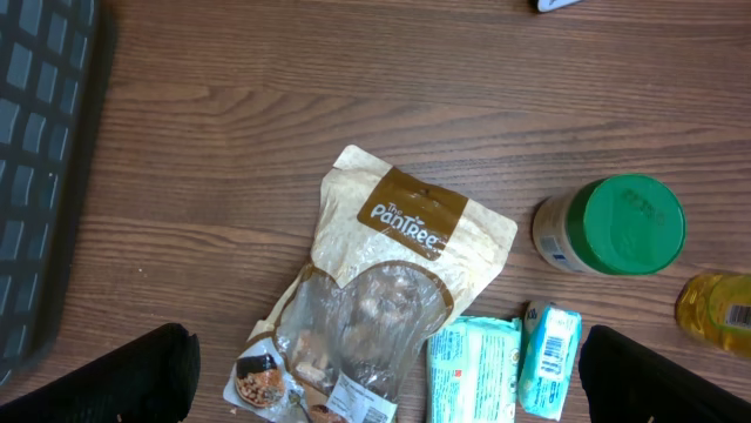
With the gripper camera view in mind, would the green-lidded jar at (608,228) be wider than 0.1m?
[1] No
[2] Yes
[1] No
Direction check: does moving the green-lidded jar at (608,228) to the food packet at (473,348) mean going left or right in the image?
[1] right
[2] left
[2] left
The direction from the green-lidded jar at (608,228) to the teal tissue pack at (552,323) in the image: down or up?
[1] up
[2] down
[2] down
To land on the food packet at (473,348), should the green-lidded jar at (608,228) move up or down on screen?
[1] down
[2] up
[1] down
